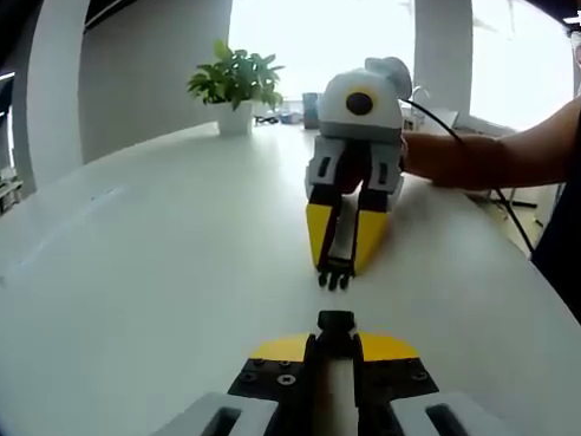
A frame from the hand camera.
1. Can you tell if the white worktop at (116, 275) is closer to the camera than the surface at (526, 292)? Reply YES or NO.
NO
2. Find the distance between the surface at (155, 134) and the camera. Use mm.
about 2368 millimetres
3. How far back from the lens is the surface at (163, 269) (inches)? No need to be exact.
about 7 inches
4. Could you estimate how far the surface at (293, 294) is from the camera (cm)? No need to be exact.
about 16 centimetres
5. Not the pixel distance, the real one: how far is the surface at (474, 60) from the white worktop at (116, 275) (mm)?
about 2825 millimetres
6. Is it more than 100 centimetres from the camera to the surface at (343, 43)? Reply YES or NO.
YES
